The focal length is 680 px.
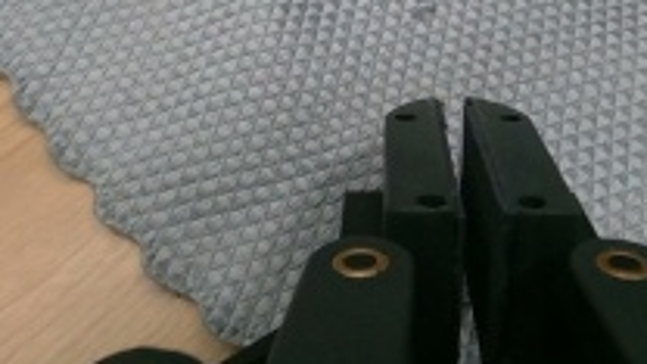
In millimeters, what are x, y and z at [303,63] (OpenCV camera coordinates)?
(-4, -26, 149)

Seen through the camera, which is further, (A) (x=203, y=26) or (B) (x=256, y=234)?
(A) (x=203, y=26)

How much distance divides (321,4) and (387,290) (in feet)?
0.33

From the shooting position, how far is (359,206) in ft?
0.30

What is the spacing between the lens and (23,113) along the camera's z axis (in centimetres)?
15.1

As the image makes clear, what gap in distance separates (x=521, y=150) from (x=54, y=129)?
102 mm

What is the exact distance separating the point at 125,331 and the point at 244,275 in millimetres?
25

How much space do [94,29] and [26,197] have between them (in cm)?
4.0

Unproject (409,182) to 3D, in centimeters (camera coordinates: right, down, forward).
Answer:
(1.1, 0.0, 8.5)

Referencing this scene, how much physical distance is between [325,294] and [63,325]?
8.7 cm

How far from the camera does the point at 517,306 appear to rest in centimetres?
7.9

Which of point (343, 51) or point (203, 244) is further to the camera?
point (343, 51)

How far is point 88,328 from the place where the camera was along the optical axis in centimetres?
13.7

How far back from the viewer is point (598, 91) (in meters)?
0.15

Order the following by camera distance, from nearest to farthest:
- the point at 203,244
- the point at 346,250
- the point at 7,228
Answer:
the point at 346,250 → the point at 203,244 → the point at 7,228

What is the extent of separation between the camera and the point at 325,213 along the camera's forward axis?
128mm

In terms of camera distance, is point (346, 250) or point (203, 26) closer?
point (346, 250)

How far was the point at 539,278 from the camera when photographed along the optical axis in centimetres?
7.7

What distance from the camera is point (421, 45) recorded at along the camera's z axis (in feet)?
0.50

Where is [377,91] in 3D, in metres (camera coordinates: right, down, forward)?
(0.012, -0.020, 0.147)

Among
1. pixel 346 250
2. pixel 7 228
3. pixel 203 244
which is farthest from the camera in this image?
pixel 7 228

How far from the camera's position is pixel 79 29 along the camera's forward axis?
0.16 meters

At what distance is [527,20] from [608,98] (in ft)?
0.09
